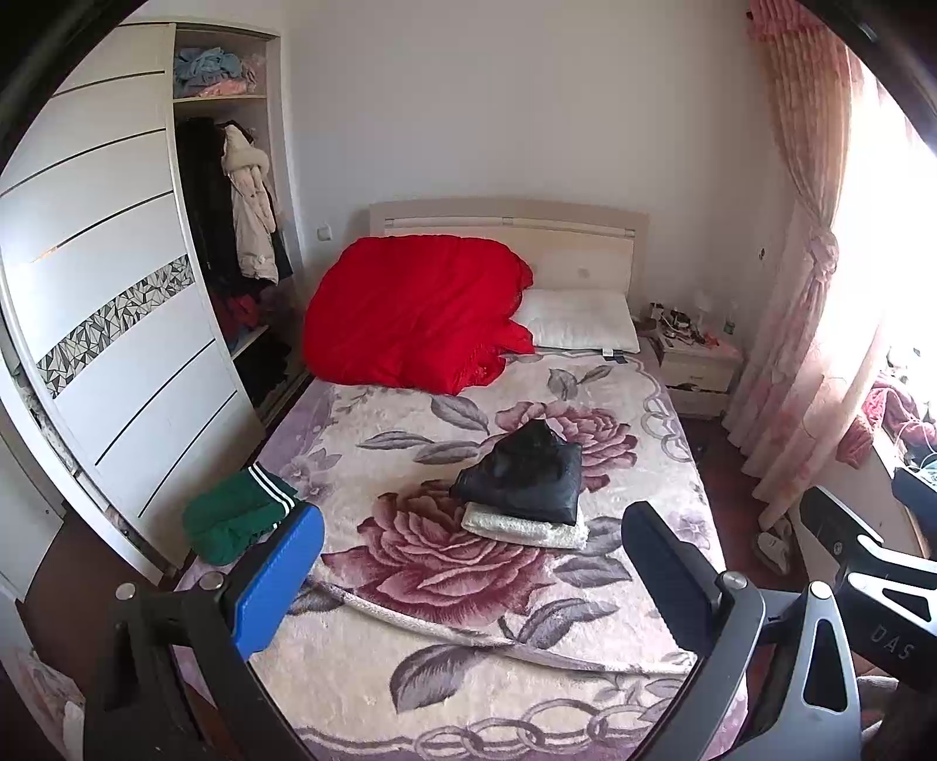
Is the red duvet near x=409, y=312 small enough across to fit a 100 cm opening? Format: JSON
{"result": true}

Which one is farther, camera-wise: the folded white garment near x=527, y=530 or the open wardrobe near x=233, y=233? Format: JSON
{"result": "open wardrobe"}

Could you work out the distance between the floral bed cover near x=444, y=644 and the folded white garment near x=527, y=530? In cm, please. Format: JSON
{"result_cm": 24.8}

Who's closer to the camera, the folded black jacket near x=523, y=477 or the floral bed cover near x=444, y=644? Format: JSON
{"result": "floral bed cover"}

